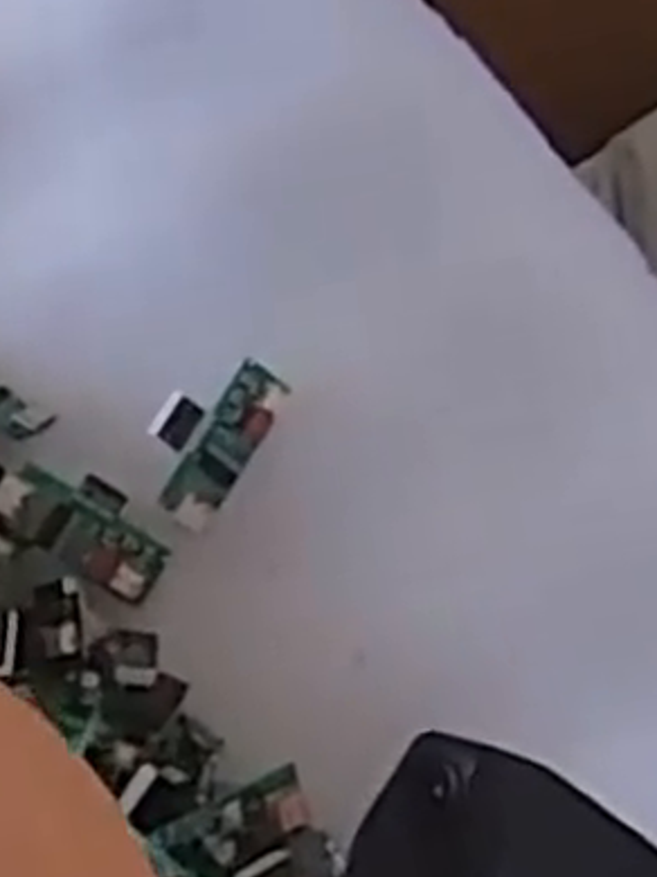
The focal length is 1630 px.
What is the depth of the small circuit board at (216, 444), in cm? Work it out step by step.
Edge pixels: (270, 371), (175, 520)
Real size ≈ 4.0 cm
Size in pixels = √((270 - 175)² + (520 - 371)²) = 177 px
Distance from the camera = focal length × real size / size in pixels = 1630 × 4.0 / 177 = 36.8 cm
